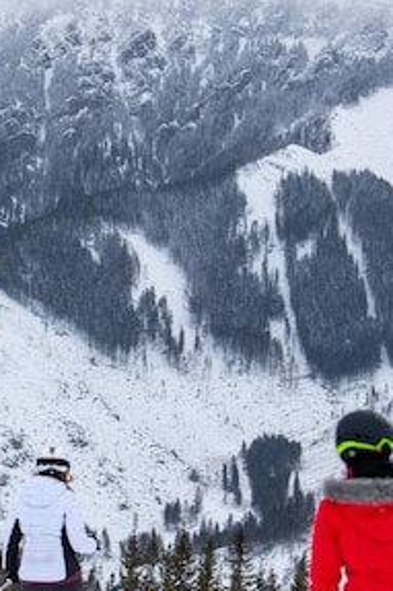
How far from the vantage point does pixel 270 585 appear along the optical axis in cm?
7023

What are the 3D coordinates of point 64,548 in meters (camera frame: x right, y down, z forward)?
(-1.24, 2.39, 11.45)

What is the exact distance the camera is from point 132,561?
7206cm

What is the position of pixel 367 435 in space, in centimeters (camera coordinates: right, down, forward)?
(98, 81, 704)

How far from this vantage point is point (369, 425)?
711 cm

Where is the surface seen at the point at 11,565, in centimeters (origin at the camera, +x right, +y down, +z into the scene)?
(-173, 252, 1133)

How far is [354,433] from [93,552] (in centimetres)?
514

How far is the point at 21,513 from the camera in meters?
11.5

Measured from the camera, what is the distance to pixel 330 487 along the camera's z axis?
6.88m

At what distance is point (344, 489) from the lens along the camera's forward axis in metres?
6.83

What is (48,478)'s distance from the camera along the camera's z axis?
38.2 ft

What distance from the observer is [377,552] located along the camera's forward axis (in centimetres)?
684

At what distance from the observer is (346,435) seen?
7.10 m
